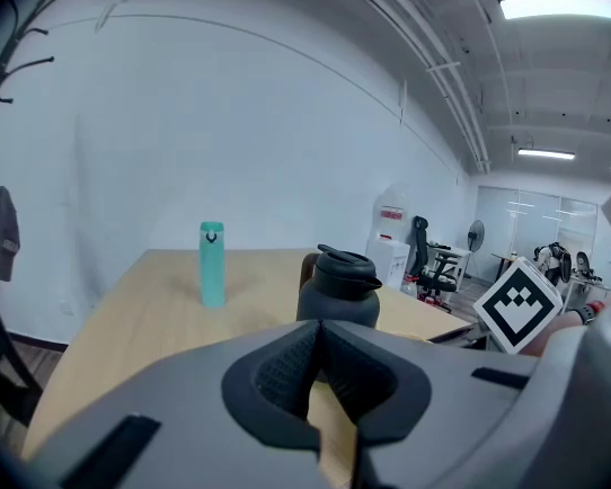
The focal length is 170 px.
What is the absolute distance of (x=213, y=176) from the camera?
85.0 centimetres

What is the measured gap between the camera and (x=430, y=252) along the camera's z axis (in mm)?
2251

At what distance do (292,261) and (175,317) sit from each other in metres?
0.606

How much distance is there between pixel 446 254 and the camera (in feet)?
6.560

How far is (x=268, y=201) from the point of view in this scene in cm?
103.3

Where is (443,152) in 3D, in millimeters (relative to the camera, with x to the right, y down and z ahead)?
(2319, -1558, 2148)

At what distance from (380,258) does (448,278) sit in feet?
4.046

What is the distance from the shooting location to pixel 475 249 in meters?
3.431

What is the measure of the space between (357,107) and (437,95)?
2355mm

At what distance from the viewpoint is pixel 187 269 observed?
629mm

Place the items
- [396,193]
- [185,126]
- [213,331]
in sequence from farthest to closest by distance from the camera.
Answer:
[396,193] → [185,126] → [213,331]

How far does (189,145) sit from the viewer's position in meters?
0.745

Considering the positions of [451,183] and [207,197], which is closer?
[207,197]

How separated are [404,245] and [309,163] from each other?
109.5 cm

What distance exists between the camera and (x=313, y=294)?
0.831ft

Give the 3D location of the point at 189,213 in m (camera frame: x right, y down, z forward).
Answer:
(-0.628, -0.162, 0.837)

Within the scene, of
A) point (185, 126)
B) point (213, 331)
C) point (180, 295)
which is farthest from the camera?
point (185, 126)

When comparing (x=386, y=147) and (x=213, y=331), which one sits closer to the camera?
(x=213, y=331)

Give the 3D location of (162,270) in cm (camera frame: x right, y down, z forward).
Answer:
(-56.7, 10.9, 58.1)

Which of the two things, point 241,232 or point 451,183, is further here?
point 451,183

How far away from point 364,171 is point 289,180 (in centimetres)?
72.7

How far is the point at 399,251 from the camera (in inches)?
54.94

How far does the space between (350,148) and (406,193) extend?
65.8cm
